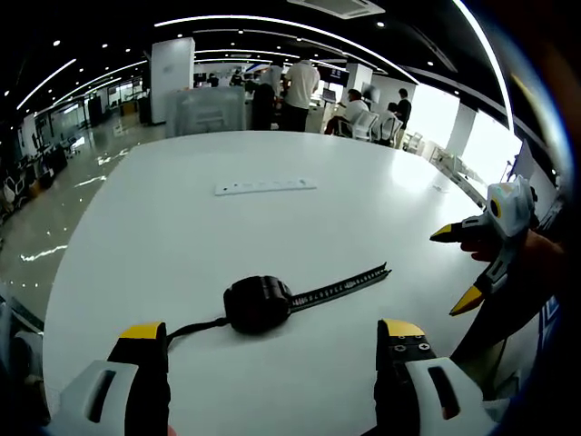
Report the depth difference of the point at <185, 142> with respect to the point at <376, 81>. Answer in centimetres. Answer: -251.9cm
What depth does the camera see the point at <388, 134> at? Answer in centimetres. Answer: 251.8cm
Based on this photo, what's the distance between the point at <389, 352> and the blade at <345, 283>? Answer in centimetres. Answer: 25.0cm
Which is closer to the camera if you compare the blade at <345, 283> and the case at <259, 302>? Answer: the case
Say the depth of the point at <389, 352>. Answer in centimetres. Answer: 6.5cm
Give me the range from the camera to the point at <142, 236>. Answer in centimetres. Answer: 33.9cm
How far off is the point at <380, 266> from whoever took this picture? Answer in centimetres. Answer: 33.4cm
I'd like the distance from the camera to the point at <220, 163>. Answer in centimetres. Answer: 58.3cm
